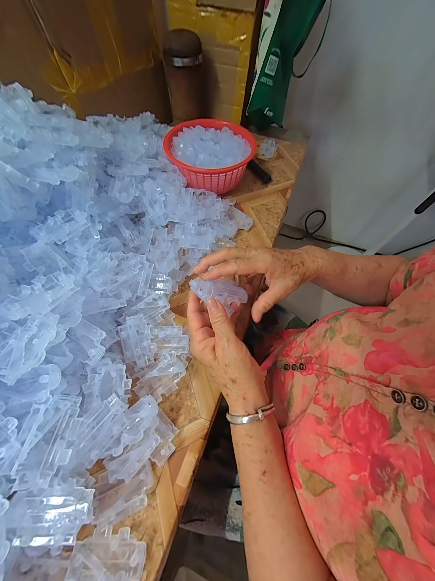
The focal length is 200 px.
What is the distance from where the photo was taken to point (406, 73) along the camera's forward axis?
2.531 feet

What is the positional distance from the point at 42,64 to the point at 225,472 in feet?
2.55

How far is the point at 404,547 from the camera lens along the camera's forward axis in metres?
0.13

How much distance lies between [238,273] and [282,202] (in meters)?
0.29

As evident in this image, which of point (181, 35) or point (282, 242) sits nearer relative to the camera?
point (181, 35)

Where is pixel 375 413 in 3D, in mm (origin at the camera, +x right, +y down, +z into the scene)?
(146, 113, 186)

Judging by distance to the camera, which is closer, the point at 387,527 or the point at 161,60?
the point at 387,527

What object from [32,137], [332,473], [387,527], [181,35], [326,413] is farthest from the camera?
[181,35]

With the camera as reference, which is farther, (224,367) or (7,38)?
(7,38)

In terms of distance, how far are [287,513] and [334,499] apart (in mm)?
53

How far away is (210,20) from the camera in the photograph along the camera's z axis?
1.691 feet

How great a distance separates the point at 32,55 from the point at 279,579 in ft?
2.46

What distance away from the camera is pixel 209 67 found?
538 mm

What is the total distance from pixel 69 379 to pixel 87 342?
4.4cm

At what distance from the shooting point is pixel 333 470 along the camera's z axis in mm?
183

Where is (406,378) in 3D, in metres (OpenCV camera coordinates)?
(0.169, 0.078, 0.180)

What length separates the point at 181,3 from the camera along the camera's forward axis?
477mm

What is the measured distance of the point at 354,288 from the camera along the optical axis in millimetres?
327

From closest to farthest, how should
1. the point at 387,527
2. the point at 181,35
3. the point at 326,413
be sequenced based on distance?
the point at 387,527
the point at 326,413
the point at 181,35

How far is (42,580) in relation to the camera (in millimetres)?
190

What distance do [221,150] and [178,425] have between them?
514mm

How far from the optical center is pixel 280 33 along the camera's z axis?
1.246 ft

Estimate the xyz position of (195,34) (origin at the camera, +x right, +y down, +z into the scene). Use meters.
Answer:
(-0.053, -0.616, 0.486)
